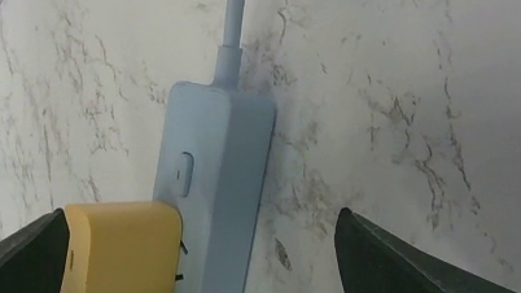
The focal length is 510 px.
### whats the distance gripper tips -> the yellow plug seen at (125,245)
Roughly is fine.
6 centimetres.

